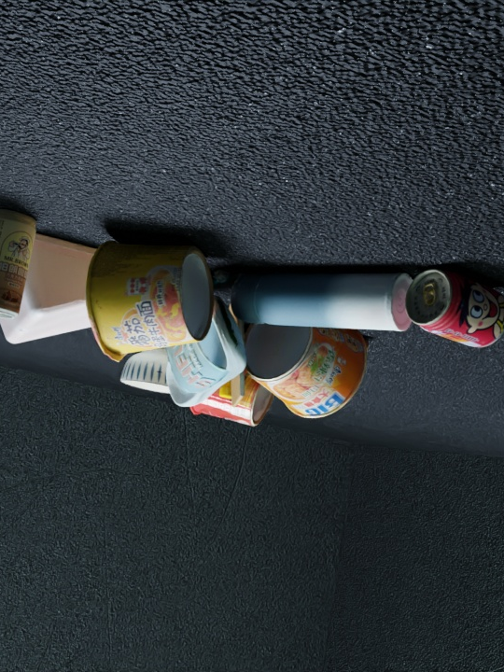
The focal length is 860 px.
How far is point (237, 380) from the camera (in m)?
1.18
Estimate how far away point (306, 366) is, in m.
1.12
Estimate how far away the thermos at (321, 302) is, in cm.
98.9
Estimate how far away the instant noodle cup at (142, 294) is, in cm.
98.8
